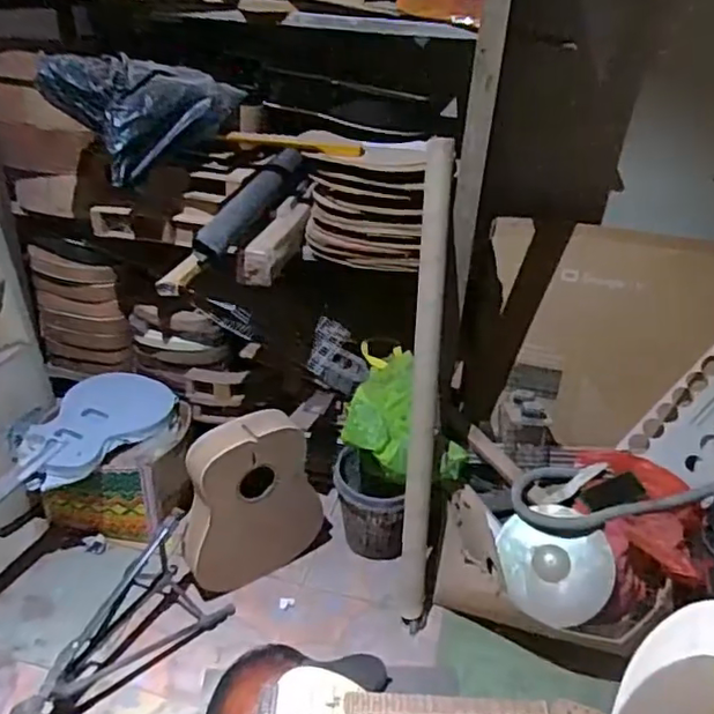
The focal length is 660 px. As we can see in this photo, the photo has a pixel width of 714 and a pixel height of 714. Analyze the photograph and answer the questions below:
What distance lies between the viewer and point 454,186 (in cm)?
156.4

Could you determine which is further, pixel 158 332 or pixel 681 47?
pixel 158 332

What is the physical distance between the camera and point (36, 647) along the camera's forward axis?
5.431 feet

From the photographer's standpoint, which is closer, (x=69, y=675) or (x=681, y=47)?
(x=69, y=675)

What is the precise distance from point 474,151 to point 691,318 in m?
0.902

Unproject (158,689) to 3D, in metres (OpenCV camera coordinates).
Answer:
(-0.478, 0.801, 1.595)

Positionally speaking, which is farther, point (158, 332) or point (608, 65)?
point (158, 332)

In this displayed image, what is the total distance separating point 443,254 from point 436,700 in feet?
3.376

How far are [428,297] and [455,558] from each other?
0.692 m

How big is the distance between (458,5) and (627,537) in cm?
129.0

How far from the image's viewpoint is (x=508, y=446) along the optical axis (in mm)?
1933

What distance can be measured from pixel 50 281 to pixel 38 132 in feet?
1.655

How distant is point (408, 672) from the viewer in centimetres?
164.6

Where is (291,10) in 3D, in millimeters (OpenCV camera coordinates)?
(-147, -781, 1493)

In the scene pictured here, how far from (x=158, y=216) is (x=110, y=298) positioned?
517 mm

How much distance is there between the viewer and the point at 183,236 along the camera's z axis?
67.47 inches

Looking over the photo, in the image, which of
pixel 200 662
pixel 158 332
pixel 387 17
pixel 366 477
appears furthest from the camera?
pixel 158 332

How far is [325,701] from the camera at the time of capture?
1.496 metres

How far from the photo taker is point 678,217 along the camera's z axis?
1.932 meters

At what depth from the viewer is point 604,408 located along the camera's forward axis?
1979 millimetres

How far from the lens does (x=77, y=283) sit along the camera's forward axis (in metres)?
2.051

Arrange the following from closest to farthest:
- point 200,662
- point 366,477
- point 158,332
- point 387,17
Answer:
1. point 387,17
2. point 200,662
3. point 366,477
4. point 158,332

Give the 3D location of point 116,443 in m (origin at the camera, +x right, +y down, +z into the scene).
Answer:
(-0.651, 0.233, 1.787)
